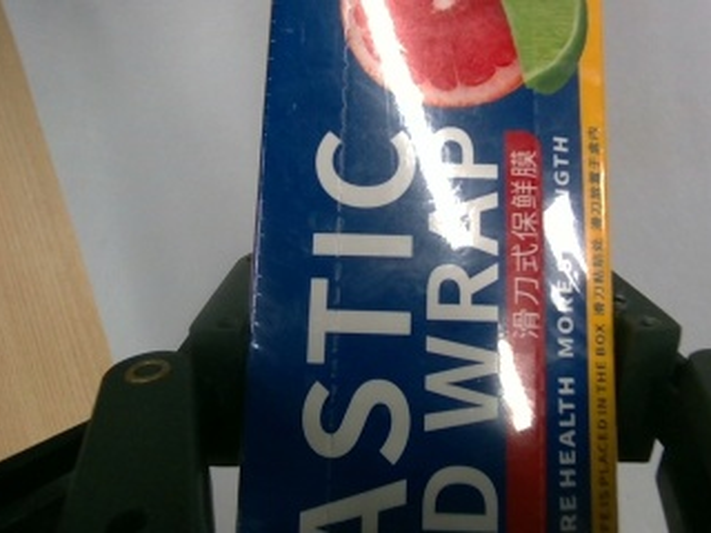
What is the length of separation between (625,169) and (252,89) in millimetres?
144

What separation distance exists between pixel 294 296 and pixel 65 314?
0.187m

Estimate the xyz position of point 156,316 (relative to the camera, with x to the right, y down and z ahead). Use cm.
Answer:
(-7.4, 1.9, 18.5)

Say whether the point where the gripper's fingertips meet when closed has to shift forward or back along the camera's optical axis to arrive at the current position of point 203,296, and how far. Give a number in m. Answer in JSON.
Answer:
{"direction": "forward", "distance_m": 0.071}

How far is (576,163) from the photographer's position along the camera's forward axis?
6.0cm

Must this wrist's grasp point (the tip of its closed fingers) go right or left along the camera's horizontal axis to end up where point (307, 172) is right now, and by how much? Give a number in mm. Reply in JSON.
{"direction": "left", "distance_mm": 22}

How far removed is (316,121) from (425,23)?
2.0 cm

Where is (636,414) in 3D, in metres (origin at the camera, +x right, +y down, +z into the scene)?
(0.042, 0.022, 0.069)

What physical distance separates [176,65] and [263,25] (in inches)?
1.52

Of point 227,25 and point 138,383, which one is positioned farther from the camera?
point 227,25

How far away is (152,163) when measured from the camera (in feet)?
0.636

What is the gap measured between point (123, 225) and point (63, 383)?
0.233 ft

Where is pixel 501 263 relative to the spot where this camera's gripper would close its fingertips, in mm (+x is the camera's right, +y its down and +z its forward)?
(2, -7, -53)

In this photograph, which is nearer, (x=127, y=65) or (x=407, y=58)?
(x=407, y=58)

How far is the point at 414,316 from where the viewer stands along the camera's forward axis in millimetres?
59

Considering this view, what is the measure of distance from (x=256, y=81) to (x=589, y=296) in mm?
168

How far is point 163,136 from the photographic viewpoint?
0.639 ft

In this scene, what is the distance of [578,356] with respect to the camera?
59 mm

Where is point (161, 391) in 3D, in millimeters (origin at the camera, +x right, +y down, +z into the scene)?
(-25, 16, 64)

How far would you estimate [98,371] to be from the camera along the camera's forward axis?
201mm

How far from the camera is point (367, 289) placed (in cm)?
5.9

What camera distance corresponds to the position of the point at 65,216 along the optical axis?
0.703ft

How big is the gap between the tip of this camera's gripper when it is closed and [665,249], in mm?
105

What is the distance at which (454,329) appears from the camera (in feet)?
0.192

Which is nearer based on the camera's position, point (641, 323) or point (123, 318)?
point (641, 323)
